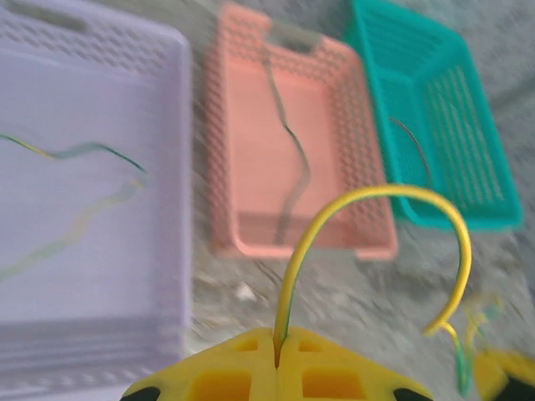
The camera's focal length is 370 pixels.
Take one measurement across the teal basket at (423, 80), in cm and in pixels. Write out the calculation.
True size ≈ 34.6 cm
Opposite edges: (395, 5), (461, 212)
Apparent size = √((461 - 395)² + (212 - 5)²) = 217 px
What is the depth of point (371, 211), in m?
0.472
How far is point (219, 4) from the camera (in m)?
0.541
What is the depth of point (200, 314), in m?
0.386
